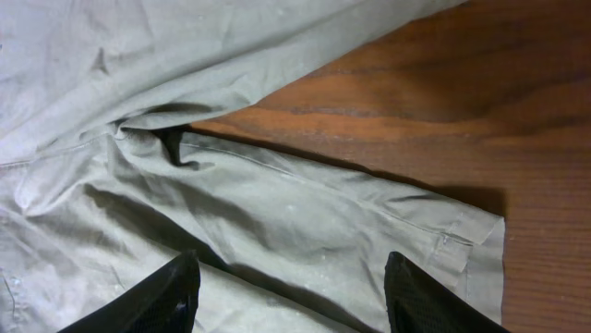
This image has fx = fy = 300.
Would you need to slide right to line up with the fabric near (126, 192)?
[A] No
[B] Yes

A

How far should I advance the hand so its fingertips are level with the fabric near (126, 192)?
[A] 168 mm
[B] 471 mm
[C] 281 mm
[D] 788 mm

A

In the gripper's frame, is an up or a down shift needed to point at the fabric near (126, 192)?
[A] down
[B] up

A

